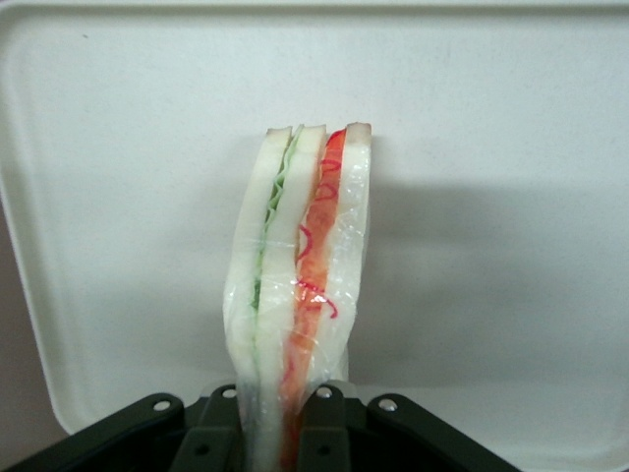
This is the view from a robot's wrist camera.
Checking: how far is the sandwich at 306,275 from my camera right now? The sandwich at 306,275 sits about 126 mm away.
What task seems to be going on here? A gripper is picking up or placing a wrapped sandwich over a white tray.
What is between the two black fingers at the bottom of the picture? a wrapped sandwich
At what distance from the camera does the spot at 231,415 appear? The camera is 107 mm from the spot at 231,415.
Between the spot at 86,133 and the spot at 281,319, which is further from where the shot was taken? It's the spot at 86,133.
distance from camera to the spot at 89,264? Its depth is about 225 mm.
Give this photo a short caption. Gripper holding a wrapped sandwich over a tray
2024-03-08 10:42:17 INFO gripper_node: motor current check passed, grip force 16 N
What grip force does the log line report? 16 N
